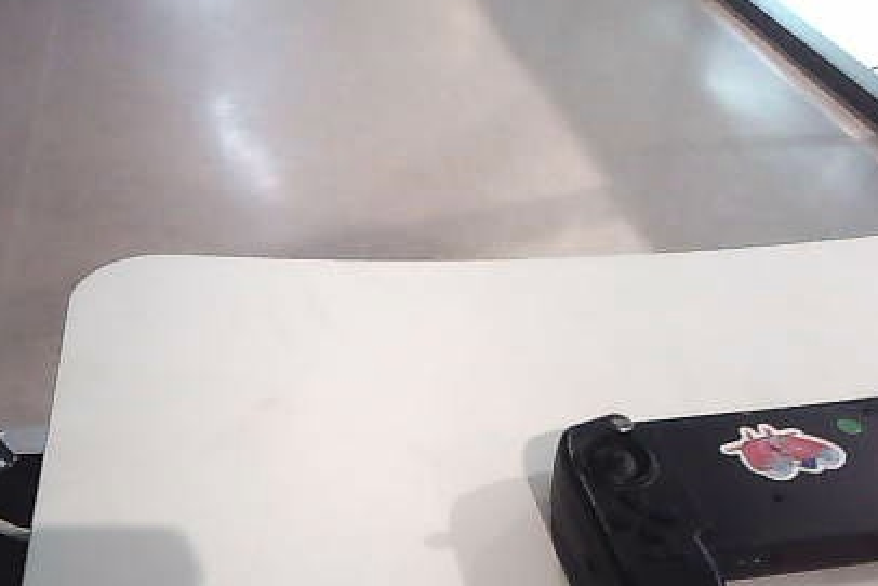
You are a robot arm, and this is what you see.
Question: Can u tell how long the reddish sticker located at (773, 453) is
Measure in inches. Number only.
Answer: 1.9

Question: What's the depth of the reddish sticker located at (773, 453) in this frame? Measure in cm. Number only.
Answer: 42.3

